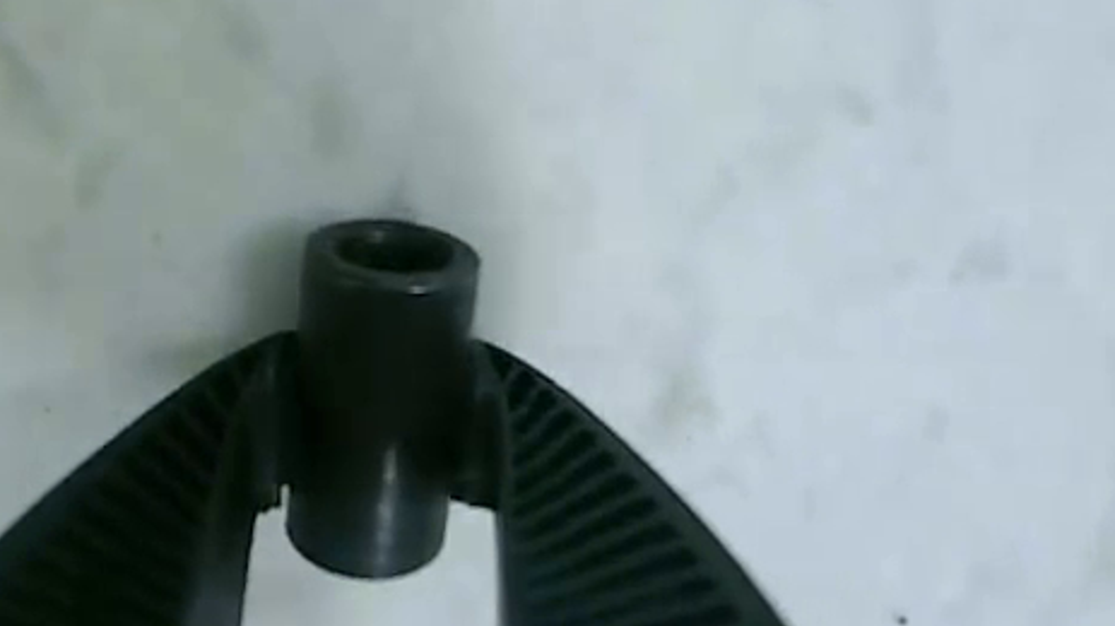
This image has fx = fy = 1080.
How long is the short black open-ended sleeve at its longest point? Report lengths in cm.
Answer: 3.8cm
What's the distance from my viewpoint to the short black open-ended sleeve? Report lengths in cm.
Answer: 11.0cm
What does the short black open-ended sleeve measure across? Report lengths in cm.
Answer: 1.8cm
